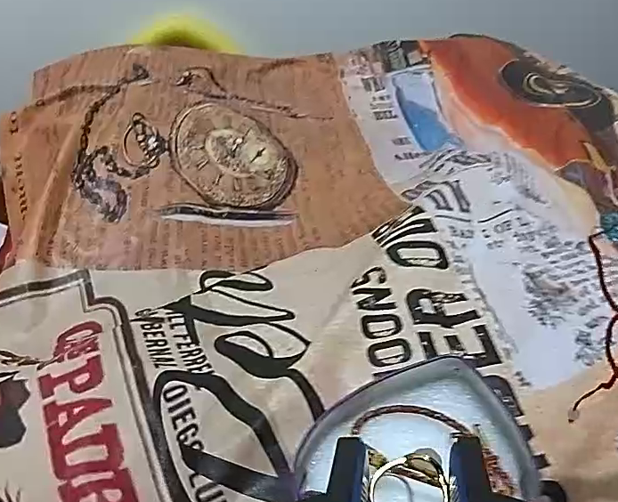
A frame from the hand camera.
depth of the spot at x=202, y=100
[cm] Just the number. 54.9
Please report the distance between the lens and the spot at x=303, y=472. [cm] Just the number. 20.8
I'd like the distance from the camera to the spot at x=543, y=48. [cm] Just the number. 143.7
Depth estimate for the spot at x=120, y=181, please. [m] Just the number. 0.458
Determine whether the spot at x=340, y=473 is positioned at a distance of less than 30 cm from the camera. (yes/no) Yes
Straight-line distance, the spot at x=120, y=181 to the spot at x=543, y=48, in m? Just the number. 1.398
